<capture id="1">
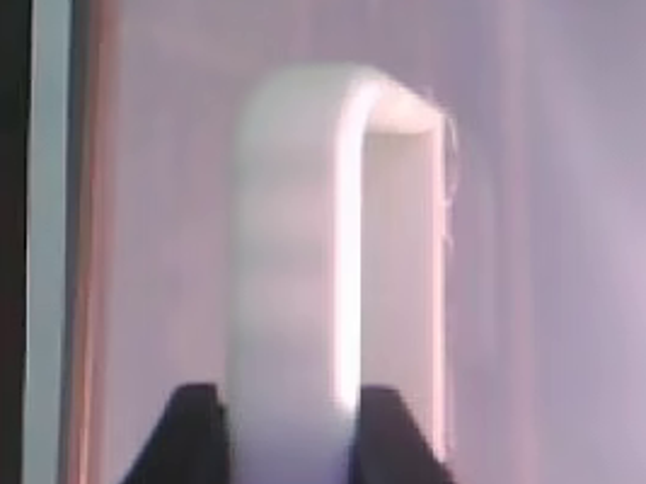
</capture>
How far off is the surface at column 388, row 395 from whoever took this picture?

114 millimeters from the camera.

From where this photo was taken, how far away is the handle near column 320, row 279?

104 millimeters or so.

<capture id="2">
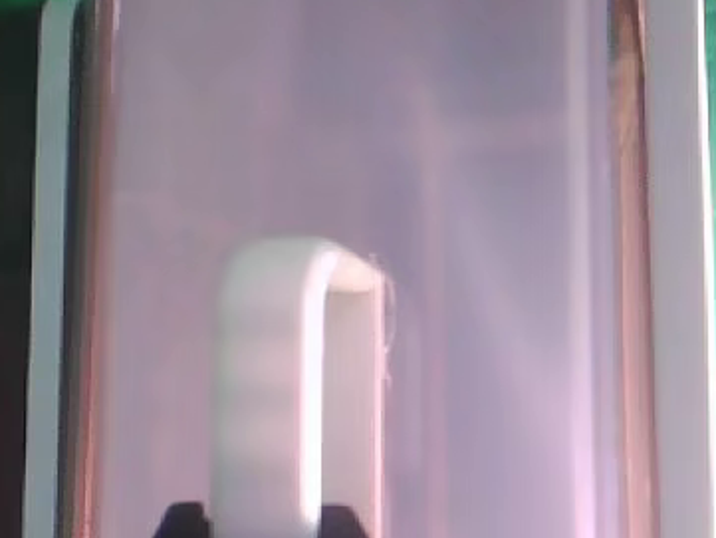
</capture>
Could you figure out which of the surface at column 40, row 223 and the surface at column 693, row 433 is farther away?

The surface at column 40, row 223 sits farther back.

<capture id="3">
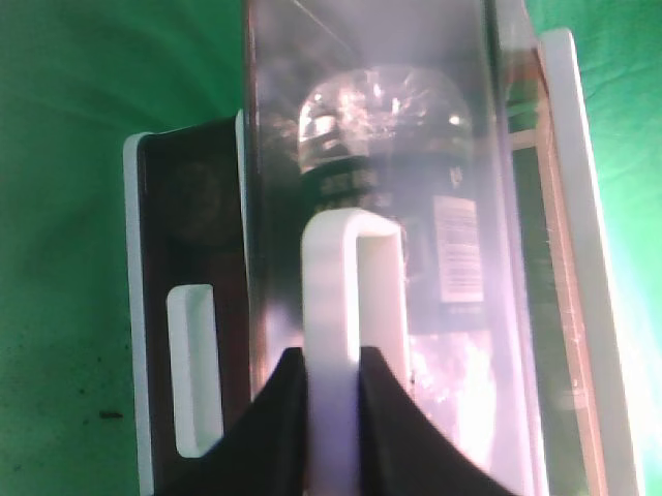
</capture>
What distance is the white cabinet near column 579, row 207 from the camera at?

Roughly 253 millimeters.

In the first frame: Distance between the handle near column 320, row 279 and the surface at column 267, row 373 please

My estimate is 9 millimeters.

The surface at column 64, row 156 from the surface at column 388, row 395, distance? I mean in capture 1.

228 millimeters or so.

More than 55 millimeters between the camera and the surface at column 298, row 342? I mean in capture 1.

yep

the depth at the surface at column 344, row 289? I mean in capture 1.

About 105 millimeters.

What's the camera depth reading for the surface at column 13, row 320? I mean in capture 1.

Its depth is about 322 millimeters.

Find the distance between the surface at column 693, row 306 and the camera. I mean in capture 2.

Depth: 270 millimeters.

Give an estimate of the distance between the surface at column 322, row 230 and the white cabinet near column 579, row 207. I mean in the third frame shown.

Approximately 193 millimeters.

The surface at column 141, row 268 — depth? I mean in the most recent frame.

The surface at column 141, row 268 sits about 359 millimeters away.

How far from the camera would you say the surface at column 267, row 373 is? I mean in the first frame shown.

103 millimeters or so.

